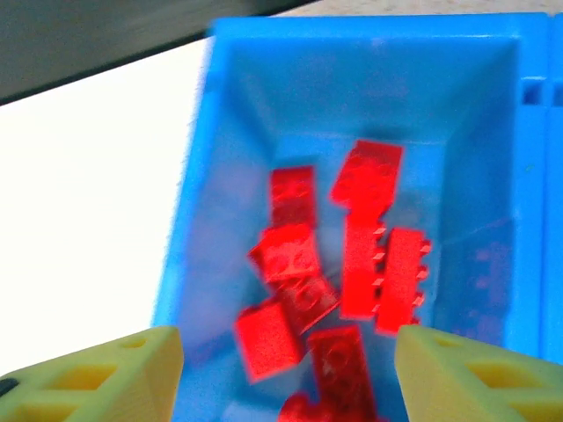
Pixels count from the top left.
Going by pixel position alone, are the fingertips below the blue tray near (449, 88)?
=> Yep.
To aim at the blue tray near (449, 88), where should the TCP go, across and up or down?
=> You'd go 0.08 m right and 0.05 m up.
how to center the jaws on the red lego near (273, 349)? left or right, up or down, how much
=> About 0.01 m left and 0.10 m down.
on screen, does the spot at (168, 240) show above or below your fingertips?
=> In the picture, the spot at (168, 240) is above the fingertips.
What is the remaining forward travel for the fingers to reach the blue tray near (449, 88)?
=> It's 0.12 m.
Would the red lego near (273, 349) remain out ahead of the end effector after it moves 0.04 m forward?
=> yep
